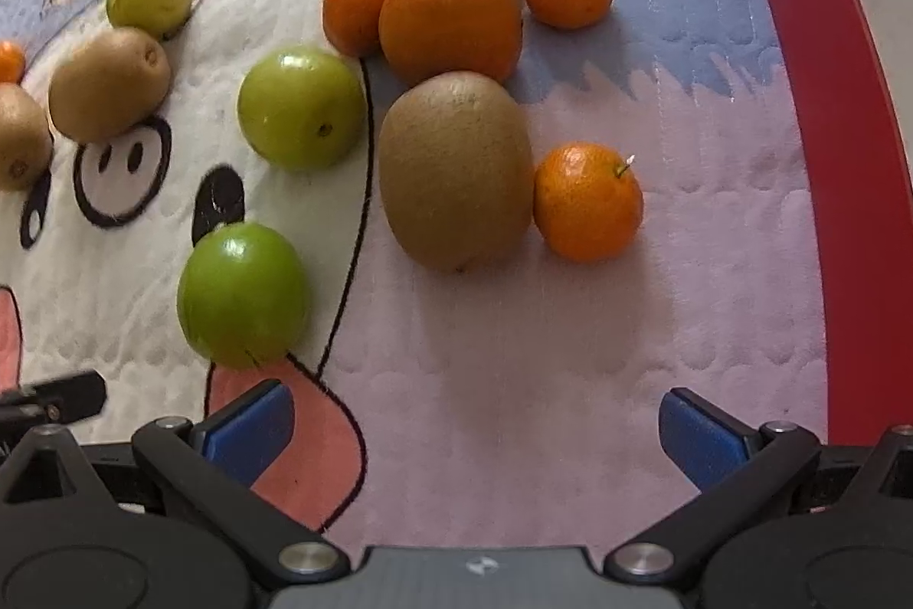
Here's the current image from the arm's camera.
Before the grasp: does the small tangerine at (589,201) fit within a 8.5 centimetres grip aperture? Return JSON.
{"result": true}
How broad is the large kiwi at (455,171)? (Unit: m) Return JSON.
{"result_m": 0.049}
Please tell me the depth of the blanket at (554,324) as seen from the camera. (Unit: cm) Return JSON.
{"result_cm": 19.6}
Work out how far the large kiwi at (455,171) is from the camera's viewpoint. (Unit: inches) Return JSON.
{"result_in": 6.5}
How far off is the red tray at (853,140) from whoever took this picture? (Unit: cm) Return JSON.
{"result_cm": 15.6}
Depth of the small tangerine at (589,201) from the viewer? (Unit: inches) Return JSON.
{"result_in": 6.9}
